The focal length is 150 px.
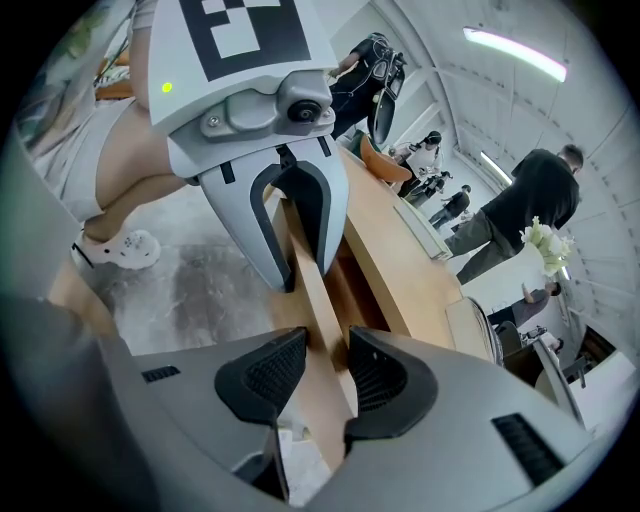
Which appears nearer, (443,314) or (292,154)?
(292,154)

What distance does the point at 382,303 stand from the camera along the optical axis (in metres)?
0.116

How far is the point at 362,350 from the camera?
0.210 feet

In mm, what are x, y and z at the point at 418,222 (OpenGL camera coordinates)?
(194, 72, -290)

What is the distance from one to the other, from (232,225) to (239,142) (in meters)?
0.063

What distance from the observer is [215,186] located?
0.090 meters

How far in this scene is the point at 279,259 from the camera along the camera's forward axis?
0.381 ft

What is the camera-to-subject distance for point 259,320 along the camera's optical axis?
0.443 meters

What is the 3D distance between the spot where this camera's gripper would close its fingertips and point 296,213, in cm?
10.3

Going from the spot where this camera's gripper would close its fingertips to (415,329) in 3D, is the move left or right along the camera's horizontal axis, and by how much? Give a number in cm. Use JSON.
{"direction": "right", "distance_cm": 7.7}

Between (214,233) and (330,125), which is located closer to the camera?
(330,125)

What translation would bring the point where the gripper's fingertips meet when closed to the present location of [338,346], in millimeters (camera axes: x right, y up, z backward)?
(14, -6, 16)

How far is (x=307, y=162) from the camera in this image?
0.108m

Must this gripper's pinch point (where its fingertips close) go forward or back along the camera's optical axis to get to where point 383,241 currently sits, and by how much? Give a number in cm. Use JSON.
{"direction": "forward", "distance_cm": 5.9}

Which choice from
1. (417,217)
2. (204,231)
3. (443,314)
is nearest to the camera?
(443,314)

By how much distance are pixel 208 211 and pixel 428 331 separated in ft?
2.608

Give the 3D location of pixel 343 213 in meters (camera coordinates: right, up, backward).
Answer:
(0.014, 0.037, -0.127)

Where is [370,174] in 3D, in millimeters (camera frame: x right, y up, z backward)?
(146, 279, -468)

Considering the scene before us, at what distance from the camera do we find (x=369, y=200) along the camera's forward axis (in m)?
0.241

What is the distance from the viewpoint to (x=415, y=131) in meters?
2.633

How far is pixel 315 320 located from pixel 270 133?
0.463 ft

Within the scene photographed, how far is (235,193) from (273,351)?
107mm

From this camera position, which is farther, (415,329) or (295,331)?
(415,329)

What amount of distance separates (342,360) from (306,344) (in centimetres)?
2.8

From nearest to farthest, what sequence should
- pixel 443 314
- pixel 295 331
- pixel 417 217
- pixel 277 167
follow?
pixel 295 331 → pixel 277 167 → pixel 443 314 → pixel 417 217

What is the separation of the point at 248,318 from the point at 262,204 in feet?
1.470

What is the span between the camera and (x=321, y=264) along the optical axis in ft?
0.427
